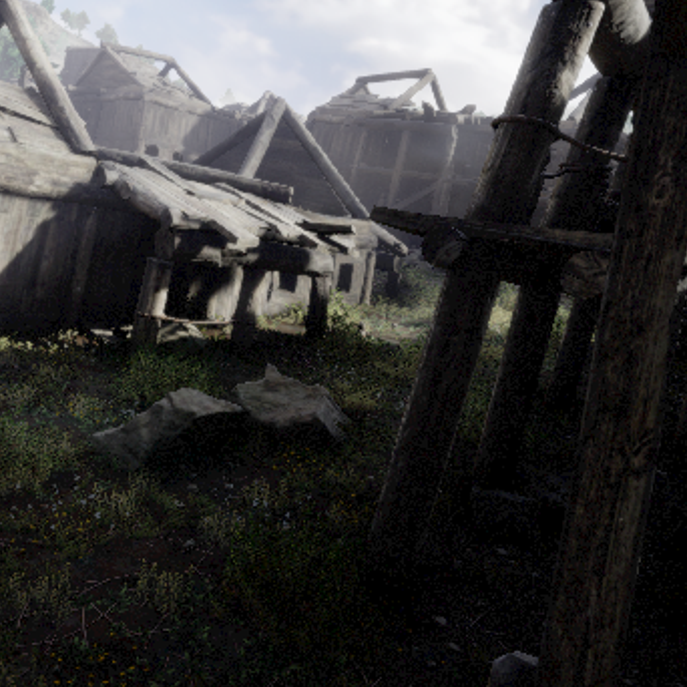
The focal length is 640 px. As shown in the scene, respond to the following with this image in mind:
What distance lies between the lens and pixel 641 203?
2563 millimetres

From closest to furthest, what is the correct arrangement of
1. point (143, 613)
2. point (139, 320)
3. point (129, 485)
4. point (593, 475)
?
point (593, 475), point (143, 613), point (129, 485), point (139, 320)

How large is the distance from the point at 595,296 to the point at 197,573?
374cm

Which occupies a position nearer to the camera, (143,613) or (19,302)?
(143,613)

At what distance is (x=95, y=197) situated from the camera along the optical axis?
1110cm

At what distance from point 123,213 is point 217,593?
8.48 m

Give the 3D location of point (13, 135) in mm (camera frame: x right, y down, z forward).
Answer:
(-5581, -3505, 10045)

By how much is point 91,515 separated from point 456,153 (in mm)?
27504

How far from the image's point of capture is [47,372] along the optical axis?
8855 millimetres

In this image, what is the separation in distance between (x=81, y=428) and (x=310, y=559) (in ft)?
11.9

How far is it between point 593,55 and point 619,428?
466 centimetres

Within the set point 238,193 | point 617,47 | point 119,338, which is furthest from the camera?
point 238,193

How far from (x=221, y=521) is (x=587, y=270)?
3.94 metres

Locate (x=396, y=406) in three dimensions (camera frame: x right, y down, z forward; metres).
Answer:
(0.82, 0.94, 10.73)

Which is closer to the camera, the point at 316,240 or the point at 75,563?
the point at 75,563

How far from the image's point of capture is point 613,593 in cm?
273

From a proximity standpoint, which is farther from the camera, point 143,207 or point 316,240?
point 316,240

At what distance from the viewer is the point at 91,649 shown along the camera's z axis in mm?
4472

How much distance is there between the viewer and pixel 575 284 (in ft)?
13.9

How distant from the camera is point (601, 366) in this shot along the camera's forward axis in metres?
2.68

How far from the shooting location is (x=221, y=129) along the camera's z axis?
39.3 m

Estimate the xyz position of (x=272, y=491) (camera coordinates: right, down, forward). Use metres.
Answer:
(-0.77, 1.48, 6.96)

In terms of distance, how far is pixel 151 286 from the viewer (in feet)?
33.6
